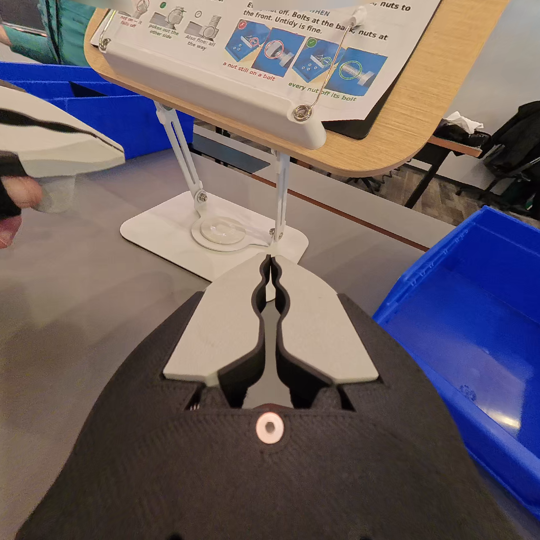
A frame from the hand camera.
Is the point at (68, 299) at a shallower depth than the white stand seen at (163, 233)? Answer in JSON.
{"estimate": true}
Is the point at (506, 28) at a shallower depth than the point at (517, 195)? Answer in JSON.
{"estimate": true}
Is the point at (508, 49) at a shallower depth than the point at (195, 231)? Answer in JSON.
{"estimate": false}
